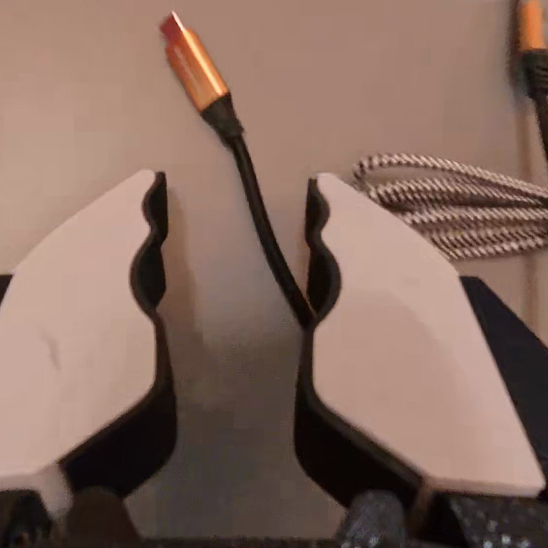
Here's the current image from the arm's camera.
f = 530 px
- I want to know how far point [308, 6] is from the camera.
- Its depth is about 16.0 cm.
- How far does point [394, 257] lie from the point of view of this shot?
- About 9.8 cm.
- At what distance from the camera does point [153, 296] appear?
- Its depth is about 10.4 cm.
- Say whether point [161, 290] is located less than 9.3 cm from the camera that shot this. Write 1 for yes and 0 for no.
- 0
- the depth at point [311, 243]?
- 12.6 cm or so.
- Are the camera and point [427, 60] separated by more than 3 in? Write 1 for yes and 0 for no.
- 1
